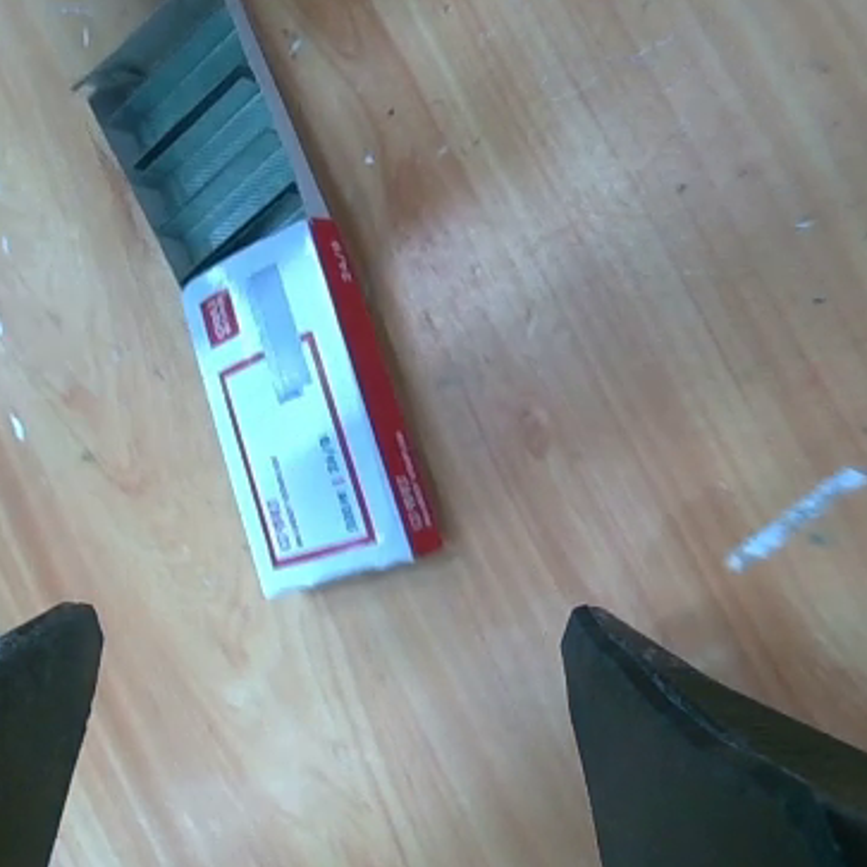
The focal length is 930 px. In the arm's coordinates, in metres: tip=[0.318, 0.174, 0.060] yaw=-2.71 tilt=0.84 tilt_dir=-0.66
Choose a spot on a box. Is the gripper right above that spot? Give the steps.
Box: pixel (330, 488)
Spot straight below the gripper: (441, 574)
Gap right in the picture ≈ -0.018 m
Gap up in the picture ≈ 0.018 m
Picture right, in the arm's axes = (cos(yaw), sin(yaw)) = (cos(-2.71), sin(-2.71)) = (-0.908, -0.418)
Picture up, in the arm's axes = (-sin(yaw), cos(yaw)) = (0.418, -0.908)
Move = gap right × picture right + gap up × picture up = -0.018 × (-0.908, -0.418) + 0.018 × (0.418, -0.908) = (0.024, -0.009) m
New position = tip + move = (0.318, 0.174) + (0.024, -0.009) = (0.342, 0.165) m
Length of the move = √(0.024² + (-0.009)²) = 0.026 m
Lined up (within 0.02 m)? 0.026 ≥ 0.02, so no
